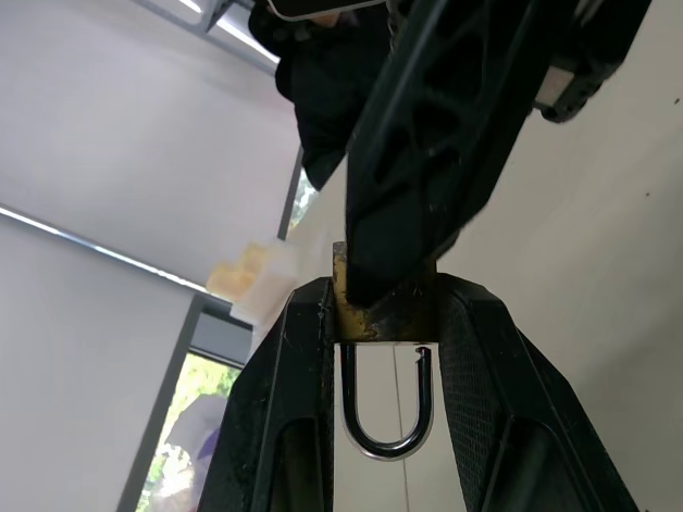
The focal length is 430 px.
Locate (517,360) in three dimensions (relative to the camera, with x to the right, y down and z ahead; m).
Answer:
(0.027, 0.016, 0.066)

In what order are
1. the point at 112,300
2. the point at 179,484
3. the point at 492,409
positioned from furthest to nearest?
the point at 112,300, the point at 179,484, the point at 492,409

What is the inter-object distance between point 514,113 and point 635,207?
18.4cm

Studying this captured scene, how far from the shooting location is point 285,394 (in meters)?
0.06

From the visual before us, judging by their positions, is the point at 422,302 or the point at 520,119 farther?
the point at 422,302

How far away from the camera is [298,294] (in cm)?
8.5

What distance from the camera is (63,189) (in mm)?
908

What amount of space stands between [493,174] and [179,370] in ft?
2.74

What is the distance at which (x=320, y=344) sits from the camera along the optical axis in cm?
7.0

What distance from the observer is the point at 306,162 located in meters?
0.98

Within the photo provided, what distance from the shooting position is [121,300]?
33.34 inches

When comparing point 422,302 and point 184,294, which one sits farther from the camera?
point 184,294

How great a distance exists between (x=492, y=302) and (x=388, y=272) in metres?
0.02

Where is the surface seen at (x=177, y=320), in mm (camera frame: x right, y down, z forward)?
(-335, 132, 877)

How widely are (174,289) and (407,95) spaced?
0.93 m

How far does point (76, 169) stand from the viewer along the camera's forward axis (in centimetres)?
94.3

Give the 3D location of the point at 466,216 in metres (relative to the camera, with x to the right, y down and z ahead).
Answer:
(0.019, -0.006, 0.065)

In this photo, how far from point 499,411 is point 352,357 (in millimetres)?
42

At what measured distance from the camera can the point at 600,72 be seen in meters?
0.08

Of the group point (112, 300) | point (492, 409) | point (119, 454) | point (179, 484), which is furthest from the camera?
point (112, 300)

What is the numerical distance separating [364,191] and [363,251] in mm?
11

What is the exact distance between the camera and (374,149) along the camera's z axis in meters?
0.06

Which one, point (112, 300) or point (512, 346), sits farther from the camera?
point (112, 300)
